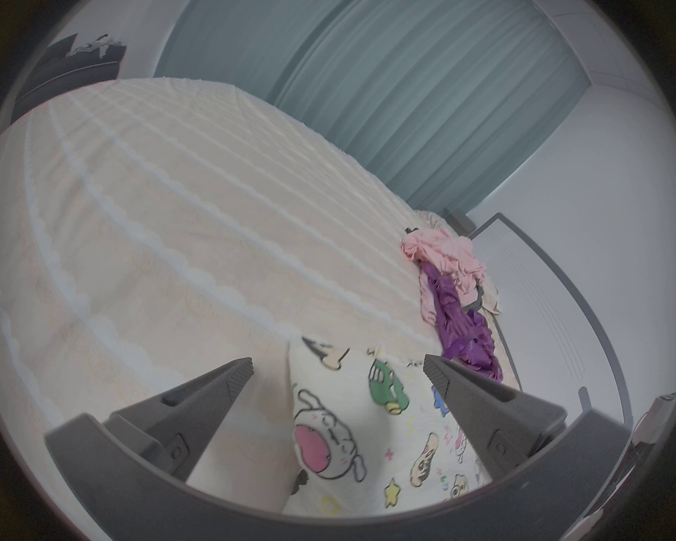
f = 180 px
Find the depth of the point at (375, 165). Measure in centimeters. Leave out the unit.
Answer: 121.4
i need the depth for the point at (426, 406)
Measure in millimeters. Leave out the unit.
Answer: 144
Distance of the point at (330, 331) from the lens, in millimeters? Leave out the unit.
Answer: 179
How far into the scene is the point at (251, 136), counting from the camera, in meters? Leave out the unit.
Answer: 0.360
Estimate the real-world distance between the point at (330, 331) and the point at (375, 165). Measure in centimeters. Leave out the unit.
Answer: 135.6
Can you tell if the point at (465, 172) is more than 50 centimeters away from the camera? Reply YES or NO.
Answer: YES
